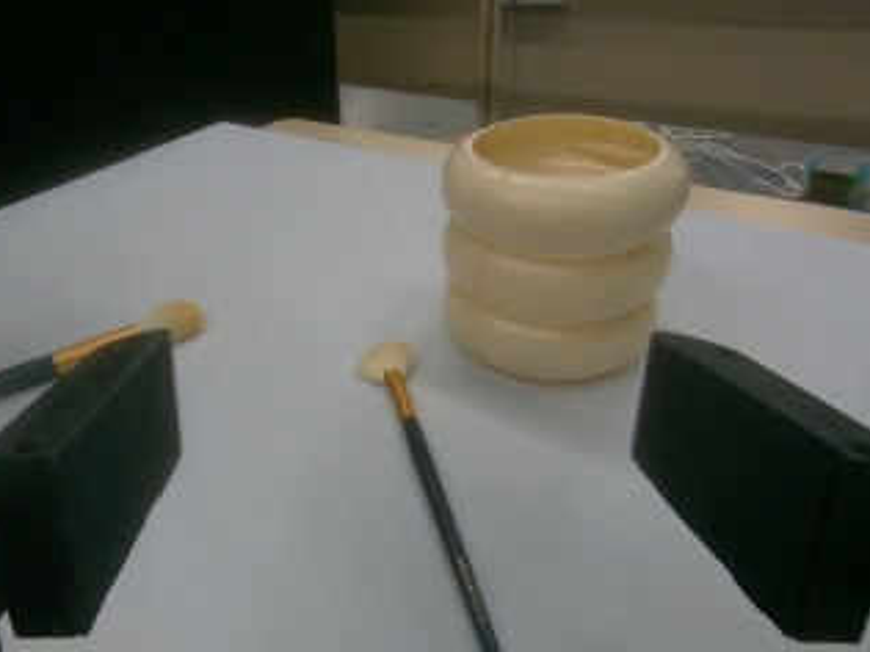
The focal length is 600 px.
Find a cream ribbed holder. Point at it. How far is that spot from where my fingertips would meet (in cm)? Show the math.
Where the fingertips would meet: at (397, 355), depth ≈ 11.2 cm
Cream ribbed holder: at (564, 186), depth ≈ 23.0 cm
Ahead = object depth - fingertip depth = 23.0 - 11.2 = 11.8 cm
Right of the fingertips ≈ 7.4 cm
Down from the fingertips ≈ -5.8 cm
Distance = √(ahead² + right² + down²) = √(11.8² + 7.4² + (-5.8)²) = 15.1 cm
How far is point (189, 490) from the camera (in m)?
0.251
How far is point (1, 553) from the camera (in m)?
0.064
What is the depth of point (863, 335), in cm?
29.3
